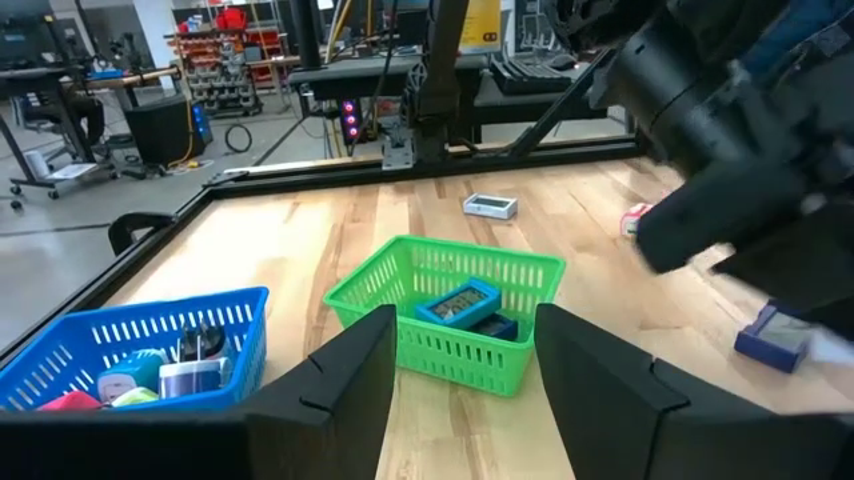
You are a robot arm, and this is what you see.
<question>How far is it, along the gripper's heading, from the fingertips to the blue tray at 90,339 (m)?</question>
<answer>0.176 m ahead.</answer>
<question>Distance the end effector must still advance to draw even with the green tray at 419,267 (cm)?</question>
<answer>Estimated 25.2 cm.</answer>
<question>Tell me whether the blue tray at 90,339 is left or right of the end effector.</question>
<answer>It's left for the blue tray at 90,339.</answer>
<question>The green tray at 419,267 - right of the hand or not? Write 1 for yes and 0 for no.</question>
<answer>0</answer>
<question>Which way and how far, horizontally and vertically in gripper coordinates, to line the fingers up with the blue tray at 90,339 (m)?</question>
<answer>To line the gripper up with the blue tray at 90,339 in its own frame, it should move 0.264 m left and 0.120 m down.</answer>
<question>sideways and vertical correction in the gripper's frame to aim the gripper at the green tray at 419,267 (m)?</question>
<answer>The gripper should go 0.021 m left and 0.093 m down.</answer>
